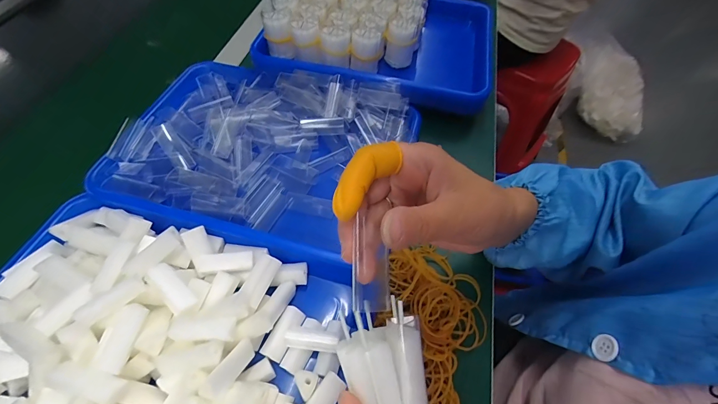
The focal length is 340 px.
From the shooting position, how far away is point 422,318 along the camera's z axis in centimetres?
29.5

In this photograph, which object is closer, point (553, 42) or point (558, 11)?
point (558, 11)

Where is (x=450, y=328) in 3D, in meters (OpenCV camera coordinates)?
(0.082, 0.113, 0.300)

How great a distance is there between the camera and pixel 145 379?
260 millimetres

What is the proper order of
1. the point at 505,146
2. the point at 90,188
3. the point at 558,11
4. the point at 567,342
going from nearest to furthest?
the point at 567,342 → the point at 90,188 → the point at 558,11 → the point at 505,146

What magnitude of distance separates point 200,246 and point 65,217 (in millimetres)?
143

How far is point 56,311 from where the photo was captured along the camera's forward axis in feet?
0.89

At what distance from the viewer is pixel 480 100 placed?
0.44 metres

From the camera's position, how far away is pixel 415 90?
1.435ft

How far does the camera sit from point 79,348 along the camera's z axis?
0.825ft

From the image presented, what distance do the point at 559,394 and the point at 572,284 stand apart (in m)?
0.12

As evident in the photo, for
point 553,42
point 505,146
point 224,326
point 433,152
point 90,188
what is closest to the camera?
point 433,152

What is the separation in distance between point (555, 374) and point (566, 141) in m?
1.44

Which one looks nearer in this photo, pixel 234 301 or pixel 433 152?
pixel 433 152

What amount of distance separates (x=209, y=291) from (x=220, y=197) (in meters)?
0.11

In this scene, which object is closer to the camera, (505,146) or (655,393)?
(655,393)

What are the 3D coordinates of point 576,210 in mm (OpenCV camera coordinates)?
(188, 7, 291)

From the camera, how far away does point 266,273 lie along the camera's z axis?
0.30 m

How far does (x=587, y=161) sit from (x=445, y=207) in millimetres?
1660

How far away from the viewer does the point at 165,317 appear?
269mm

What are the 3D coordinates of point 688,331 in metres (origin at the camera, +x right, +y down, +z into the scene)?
(0.210, 0.082, 0.213)

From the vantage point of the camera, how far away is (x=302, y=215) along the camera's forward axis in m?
0.37

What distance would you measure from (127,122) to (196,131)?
0.07 meters
